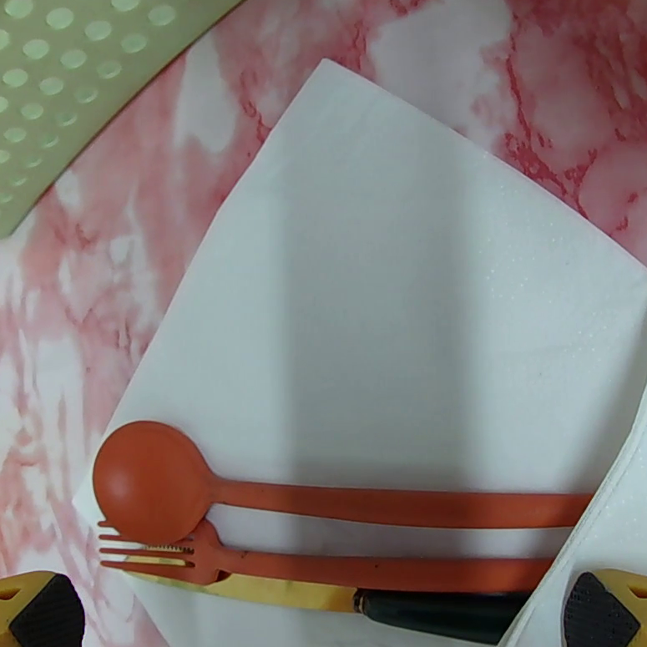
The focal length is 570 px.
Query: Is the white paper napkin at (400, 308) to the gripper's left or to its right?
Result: Looks like right.
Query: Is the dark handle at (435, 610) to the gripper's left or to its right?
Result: Looks like right.
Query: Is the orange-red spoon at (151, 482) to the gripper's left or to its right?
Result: Looks like left.
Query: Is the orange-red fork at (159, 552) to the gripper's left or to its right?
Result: Looks like left.
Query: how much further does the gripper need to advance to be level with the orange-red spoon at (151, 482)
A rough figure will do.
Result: I'd say 7 cm.
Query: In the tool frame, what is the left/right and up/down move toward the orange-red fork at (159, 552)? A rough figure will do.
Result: It's 5 cm left and 6 cm down in the gripper's frame.
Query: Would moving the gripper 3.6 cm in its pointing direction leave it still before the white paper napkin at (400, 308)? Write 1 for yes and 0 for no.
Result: 1
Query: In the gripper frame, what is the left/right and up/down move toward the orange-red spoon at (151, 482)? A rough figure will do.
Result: Move 4 cm left and 3 cm down.
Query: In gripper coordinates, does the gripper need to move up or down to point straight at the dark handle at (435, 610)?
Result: In the gripper frame, the vertical direction toward the dark handle at (435, 610) is down.
